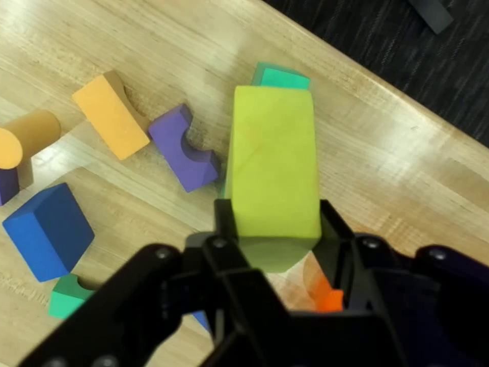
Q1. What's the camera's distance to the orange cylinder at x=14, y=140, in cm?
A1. Estimated at 32.6cm.

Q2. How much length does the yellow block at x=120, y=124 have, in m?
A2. around 0.074m

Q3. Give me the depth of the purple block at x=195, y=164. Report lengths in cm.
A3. 36.0cm or so.

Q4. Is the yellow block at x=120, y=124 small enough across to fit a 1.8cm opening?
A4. no

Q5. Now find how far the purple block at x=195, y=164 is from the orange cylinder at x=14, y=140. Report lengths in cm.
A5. roughly 16.2cm

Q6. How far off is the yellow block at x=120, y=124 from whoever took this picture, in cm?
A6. I'd estimate 35.1cm.

